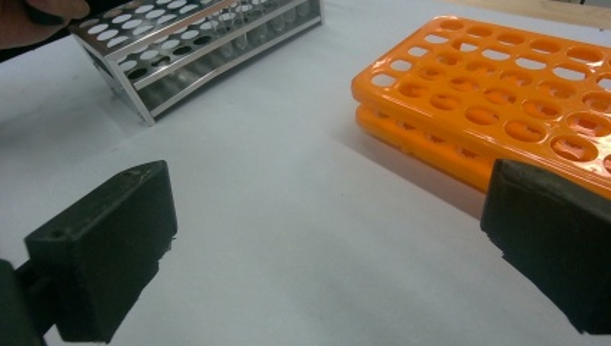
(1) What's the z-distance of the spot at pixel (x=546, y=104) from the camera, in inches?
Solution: 7.0 inches
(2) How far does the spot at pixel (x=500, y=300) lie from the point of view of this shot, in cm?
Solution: 15.8 centimeters
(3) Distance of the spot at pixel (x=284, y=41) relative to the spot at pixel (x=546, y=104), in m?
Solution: 0.280 meters
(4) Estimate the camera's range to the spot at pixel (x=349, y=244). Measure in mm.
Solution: 191 millimeters
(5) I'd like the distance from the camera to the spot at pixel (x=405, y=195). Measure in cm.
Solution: 20.8 centimeters
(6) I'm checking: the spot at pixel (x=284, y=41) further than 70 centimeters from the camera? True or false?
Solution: false
